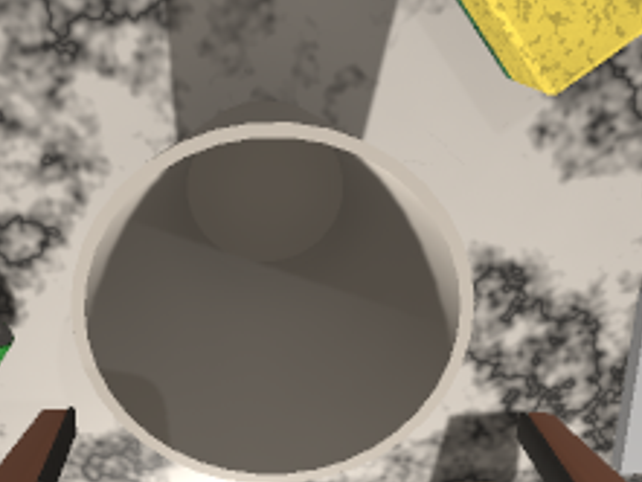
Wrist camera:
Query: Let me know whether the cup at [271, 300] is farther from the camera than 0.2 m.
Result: Yes.
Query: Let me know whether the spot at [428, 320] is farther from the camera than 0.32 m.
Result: No.
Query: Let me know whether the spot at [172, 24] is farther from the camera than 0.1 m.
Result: Yes.
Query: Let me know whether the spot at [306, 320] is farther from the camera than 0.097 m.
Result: Yes.
